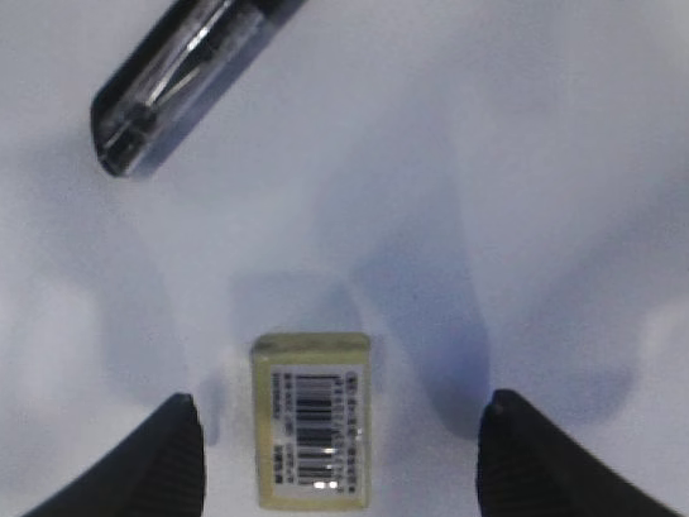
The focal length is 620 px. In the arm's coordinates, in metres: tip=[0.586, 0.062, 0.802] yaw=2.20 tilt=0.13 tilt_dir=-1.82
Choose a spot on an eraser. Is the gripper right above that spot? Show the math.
Eraser: pixel (312, 421)
Spot straight below the gripper: (338, 409)
Gap right in the picture ~ -0.004 m
Gap up in the picture ~ 0.001 m
Picture right, in the arm's axes = (cos(yaw), sin(yaw)) = (cos(2.20), sin(2.20)) = (-0.589, 0.808)
Picture up, in the arm's axes = (-sin(yaw), cos(yaw)) = (-0.808, -0.589)
Move = gap right * picture right + gap up * picture up = -0.004 * (-0.589, 0.808) + 0.001 * (-0.808, -0.589) = (0.002, -0.004) m
New position = tip + move = (0.586, 0.062) + (0.002, -0.004) = (0.588, 0.058) m
Distance to move = sqrt(0.002**2 + (-0.004)**2) = 0.004 m
Lined up (within 0.02 m)? 0.004 < 0.02, so yes
